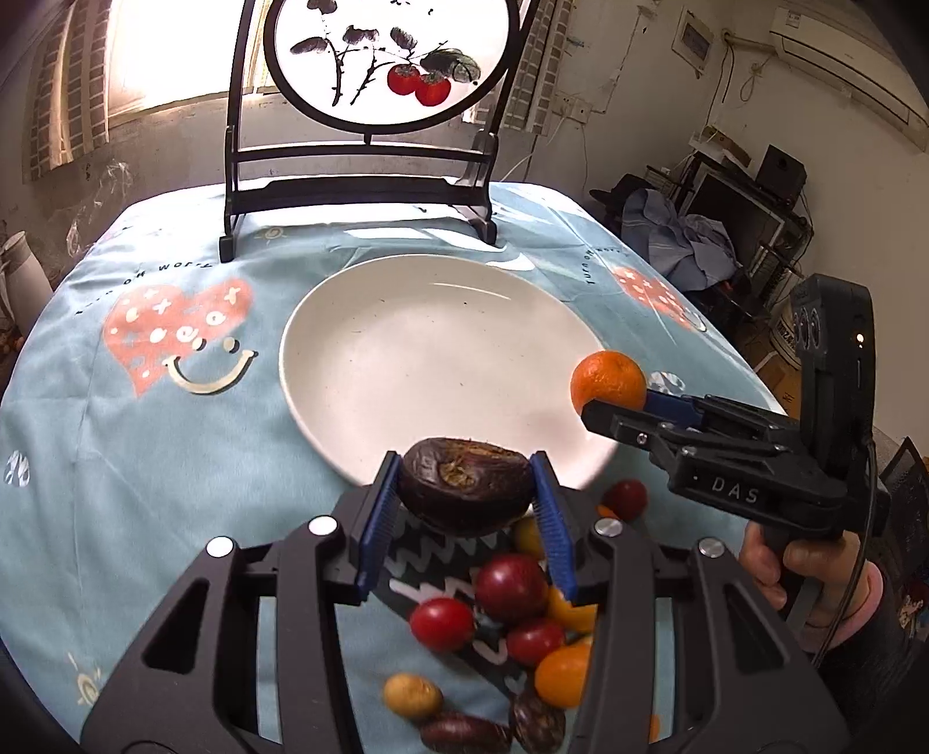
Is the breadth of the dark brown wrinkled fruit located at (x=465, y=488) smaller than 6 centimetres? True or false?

true

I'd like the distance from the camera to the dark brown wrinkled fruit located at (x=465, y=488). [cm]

The camera is 9.9 centimetres from the dark brown wrinkled fruit located at (x=465, y=488).

